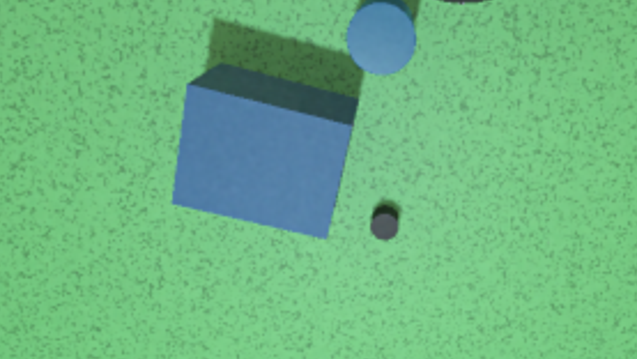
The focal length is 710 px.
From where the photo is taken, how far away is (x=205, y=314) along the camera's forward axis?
1.462 ft

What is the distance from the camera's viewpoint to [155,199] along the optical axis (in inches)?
16.79

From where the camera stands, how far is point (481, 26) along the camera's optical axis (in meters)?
0.377

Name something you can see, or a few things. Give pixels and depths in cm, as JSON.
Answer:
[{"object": "block", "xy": [263, 150], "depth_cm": 34.2}, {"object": "cap", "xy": [385, 224], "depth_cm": 39.9}, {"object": "cylinder", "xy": [382, 35], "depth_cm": 31.7}]

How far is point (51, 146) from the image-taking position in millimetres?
424

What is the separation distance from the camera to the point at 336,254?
424 millimetres

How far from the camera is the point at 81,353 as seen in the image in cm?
46.3

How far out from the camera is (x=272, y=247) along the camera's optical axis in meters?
0.428

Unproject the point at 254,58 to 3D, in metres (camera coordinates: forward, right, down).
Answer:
(0.397, -0.031, -0.062)

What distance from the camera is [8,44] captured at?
410 millimetres
